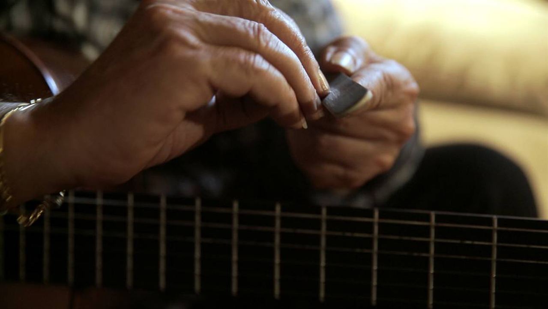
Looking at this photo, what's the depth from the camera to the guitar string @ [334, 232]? 40.0 cm
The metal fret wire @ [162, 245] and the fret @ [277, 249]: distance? 6.7 cm
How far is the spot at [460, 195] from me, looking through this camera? 45.9 cm
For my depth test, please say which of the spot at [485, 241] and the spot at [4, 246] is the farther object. The spot at [4, 246]
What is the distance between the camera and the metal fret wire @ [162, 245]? 43.2 cm
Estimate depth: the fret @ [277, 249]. 41.3 cm
